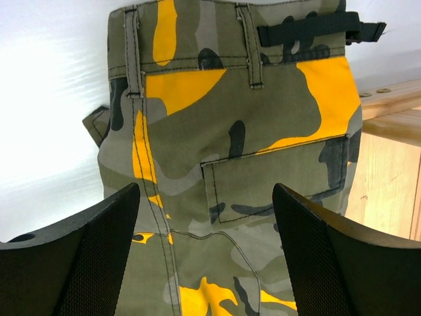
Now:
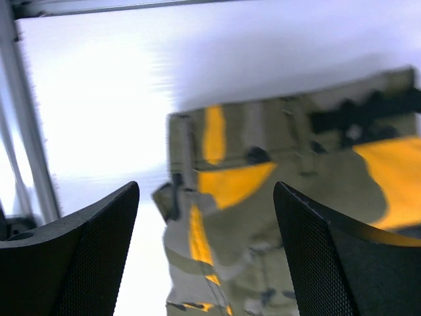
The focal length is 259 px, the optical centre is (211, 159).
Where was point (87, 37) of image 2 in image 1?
out of view
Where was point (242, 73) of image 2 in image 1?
hidden
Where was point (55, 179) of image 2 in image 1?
out of view
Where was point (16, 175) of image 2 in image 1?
out of view
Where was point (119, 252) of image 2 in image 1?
on the gripper
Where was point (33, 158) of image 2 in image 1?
out of view
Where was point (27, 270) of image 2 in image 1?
on the gripper
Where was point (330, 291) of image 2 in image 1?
on the gripper
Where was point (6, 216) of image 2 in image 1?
out of view
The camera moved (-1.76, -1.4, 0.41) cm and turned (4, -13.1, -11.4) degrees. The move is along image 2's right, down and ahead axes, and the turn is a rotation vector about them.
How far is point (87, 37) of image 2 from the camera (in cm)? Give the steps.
Match in image 1: out of view, so can't triangulate
Estimated depth ≈ 21.9 cm
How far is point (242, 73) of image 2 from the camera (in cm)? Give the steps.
Match in image 1: hidden, so can't triangulate
Estimated depth ≈ 22.3 cm
